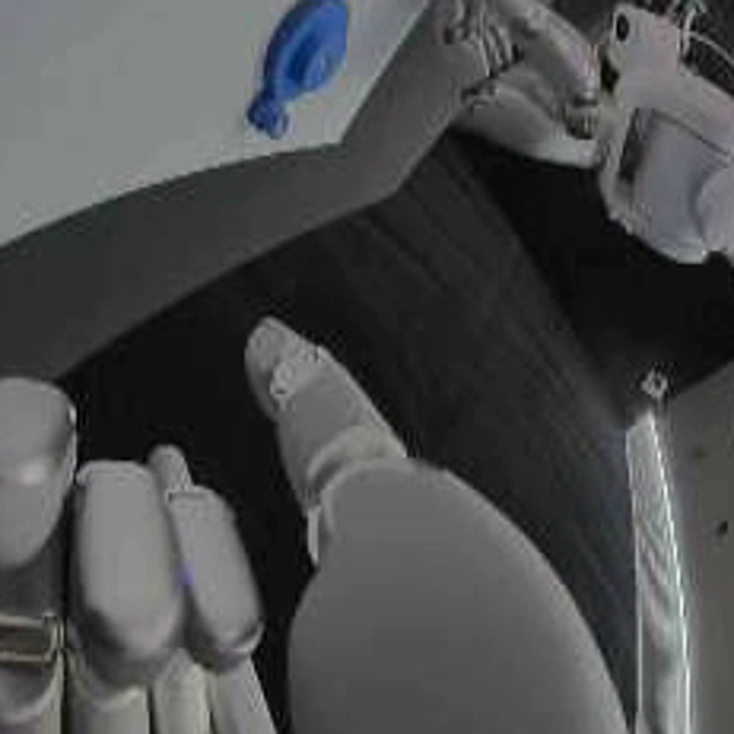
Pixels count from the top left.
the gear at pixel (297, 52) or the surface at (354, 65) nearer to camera the gear at pixel (297, 52)
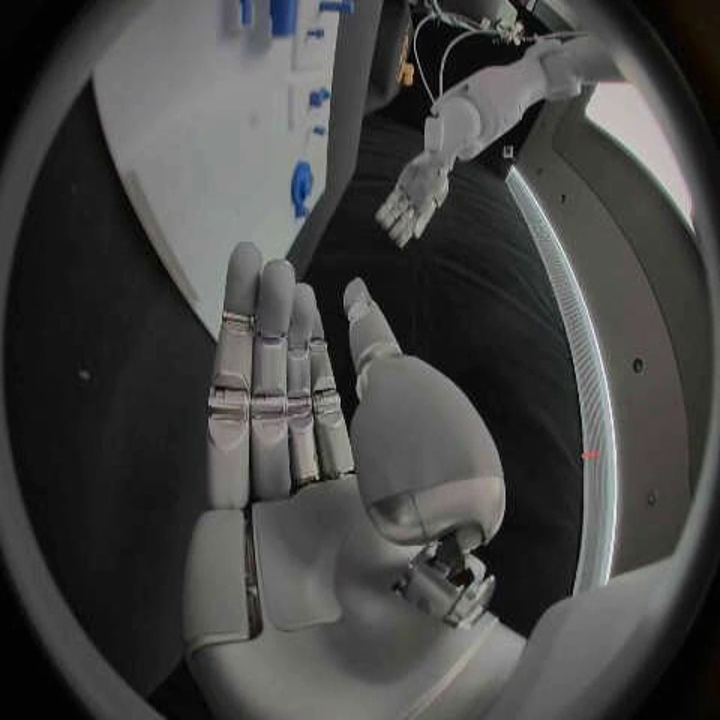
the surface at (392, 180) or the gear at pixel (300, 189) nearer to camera the gear at pixel (300, 189)
